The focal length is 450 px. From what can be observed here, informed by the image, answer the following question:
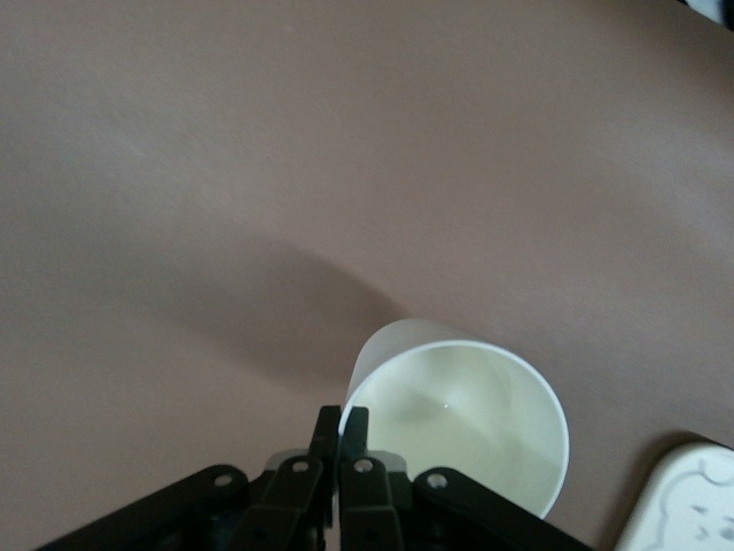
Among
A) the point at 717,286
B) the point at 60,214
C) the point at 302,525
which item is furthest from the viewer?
the point at 717,286

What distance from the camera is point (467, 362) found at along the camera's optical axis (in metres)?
0.22

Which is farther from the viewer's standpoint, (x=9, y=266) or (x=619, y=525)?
(x=619, y=525)

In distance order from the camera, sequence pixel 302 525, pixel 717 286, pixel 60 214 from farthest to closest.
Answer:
pixel 717 286, pixel 60 214, pixel 302 525

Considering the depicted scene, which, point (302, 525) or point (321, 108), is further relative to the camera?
point (321, 108)

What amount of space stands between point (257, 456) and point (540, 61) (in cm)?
28.6

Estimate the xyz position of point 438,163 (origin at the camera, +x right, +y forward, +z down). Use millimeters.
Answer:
(39, 257, -68)

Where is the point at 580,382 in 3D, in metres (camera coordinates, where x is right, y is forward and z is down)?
(0.130, 0.273, 0.063)

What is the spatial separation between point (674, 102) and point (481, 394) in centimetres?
21.3

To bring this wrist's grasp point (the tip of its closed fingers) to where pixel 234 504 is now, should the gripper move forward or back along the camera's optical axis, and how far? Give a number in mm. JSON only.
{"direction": "back", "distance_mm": 56}

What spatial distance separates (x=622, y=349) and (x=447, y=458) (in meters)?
0.15

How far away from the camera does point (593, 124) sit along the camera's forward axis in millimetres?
261

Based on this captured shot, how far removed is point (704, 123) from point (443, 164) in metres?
0.16

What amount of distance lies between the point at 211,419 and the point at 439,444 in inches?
5.41

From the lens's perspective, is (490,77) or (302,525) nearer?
(302,525)

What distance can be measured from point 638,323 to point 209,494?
26.4cm

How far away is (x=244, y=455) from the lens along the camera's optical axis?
26.4 centimetres

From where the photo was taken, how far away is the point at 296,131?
0.825ft

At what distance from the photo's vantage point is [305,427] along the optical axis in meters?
0.27

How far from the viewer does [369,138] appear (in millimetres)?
254

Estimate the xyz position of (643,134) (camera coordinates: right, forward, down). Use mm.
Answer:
(163, 263, -87)

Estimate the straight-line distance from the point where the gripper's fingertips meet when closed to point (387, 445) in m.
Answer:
0.05

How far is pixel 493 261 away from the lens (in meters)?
0.26

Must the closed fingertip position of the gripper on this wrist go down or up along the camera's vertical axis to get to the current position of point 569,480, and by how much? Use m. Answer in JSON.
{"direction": "down", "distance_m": 0.063}

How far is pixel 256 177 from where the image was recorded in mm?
252

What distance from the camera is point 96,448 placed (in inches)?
10.18

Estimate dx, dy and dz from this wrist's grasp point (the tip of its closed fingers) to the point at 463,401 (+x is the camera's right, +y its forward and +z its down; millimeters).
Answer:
(56, 51, -4)
